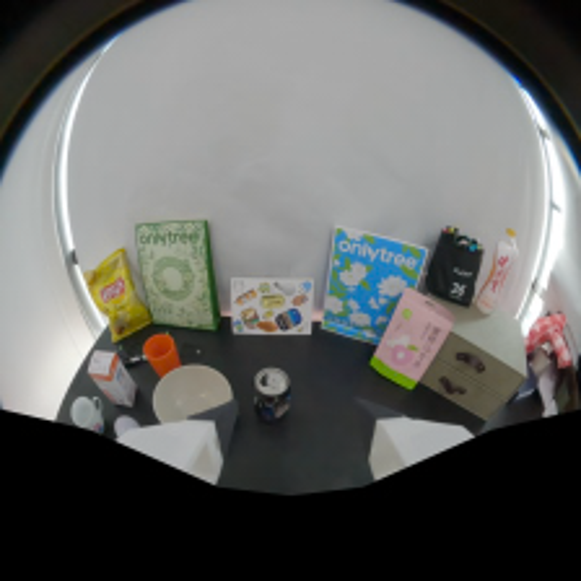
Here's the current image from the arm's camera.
Query: Hey, which is nearer the camera, point (289,154) or the blue-flowered OnlyTree book at (372,284)?
Result: point (289,154)
Query: Estimate, in the real 3D scene, the distance from point (289,154) to the blue-flowered OnlyTree book at (372,284).
Result: ~33.1 cm
Query: Along the viewing direction, how far away is point (224,180)?
Result: ~41.4 cm
Query: Camera-to-point (372,307) range?
Result: ~51.7 cm
Query: At what distance from the camera does point (483,286) appear?
Result: ~42.1 cm
